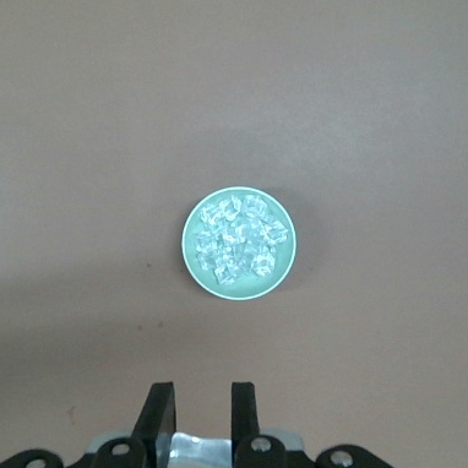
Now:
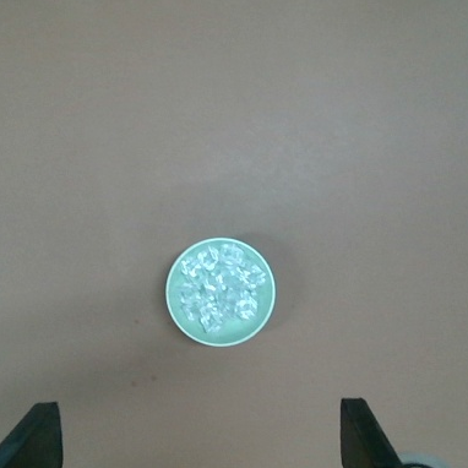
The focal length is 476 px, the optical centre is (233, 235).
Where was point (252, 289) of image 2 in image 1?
[272, 245]
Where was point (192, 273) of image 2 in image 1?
[212, 222]
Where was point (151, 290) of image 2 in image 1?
[167, 235]
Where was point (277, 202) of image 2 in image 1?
[309, 158]
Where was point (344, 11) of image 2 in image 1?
out of view
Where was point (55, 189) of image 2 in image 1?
[80, 118]
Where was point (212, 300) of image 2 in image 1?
[229, 252]
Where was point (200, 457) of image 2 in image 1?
[198, 409]
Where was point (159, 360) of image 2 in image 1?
[168, 307]
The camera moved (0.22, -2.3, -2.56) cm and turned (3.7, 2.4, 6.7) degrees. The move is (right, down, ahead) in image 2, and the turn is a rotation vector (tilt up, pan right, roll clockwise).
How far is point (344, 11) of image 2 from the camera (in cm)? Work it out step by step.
Match in image 1: out of view, so can't triangulate
Depth ≈ 62.2 cm
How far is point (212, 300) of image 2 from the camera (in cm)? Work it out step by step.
Match in image 1: (229, 252)
Lens distortion: small
With the camera's turn undone = (229, 252) rotated by (-3.7, -2.4, -6.7) degrees = (213, 284)
Parallax in y = 284 − 300 = -16 px
Pixels from centre = 284 − 235 = 49 px
Depth = (focal length × move down − pixels from centre × move ahead) ÷ parallax = (476 × (-2.3) − 49 × (-2.56)) ÷ (-16) = (-1094.8 − (-125.44)) ÷ (-16) = -969.36 ÷ (-16) = 60.6 cm
